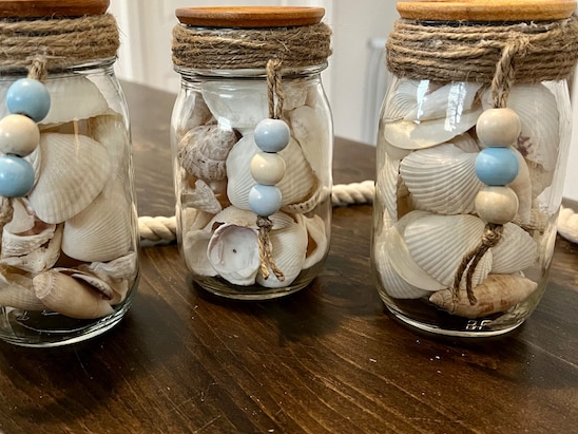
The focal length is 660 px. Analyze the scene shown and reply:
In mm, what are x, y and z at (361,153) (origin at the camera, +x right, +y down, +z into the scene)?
(96, -84, 891)

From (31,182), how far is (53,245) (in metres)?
0.06

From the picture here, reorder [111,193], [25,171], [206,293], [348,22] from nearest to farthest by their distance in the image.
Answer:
1. [25,171]
2. [111,193]
3. [206,293]
4. [348,22]

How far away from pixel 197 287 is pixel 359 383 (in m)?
0.17

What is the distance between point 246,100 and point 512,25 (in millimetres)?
171

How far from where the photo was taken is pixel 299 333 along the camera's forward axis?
0.44m

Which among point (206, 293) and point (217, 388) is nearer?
point (217, 388)

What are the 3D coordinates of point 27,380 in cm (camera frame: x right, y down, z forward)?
(-15, 9, 38)

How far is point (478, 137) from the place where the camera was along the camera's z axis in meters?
0.37

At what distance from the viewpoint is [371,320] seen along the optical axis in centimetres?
46

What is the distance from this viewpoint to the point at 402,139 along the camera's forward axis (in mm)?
413

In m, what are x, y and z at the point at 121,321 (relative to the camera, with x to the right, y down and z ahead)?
(-0.11, 0.07, 0.45)

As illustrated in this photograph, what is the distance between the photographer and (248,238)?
18.3 inches

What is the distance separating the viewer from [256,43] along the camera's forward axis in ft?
1.36

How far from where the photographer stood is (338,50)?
2088 millimetres

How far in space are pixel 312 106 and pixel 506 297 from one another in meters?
0.18

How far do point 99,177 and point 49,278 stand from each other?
66 millimetres

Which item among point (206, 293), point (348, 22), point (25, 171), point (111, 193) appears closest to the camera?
point (25, 171)

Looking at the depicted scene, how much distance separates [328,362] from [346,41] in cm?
181

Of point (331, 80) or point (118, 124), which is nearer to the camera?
point (118, 124)

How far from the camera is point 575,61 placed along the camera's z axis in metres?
0.41

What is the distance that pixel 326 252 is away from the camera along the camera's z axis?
0.51 meters
